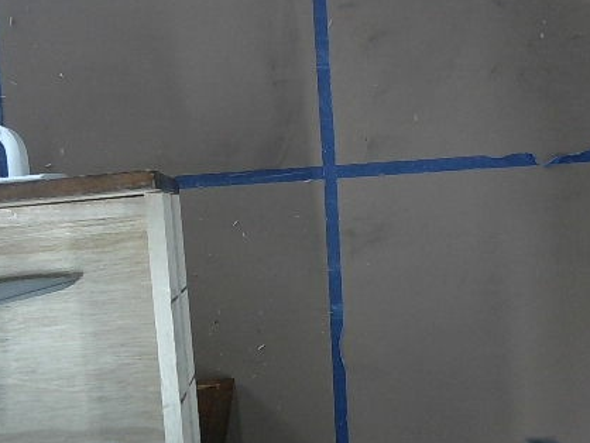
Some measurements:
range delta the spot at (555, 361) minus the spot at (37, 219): 6.3 in
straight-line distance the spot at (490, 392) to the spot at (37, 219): 14.2 in
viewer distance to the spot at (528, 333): 20.1 in
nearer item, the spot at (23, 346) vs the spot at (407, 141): the spot at (23, 346)
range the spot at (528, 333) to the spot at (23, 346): 14.3 in
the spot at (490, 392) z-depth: 20.3 in
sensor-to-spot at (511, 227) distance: 19.8 in
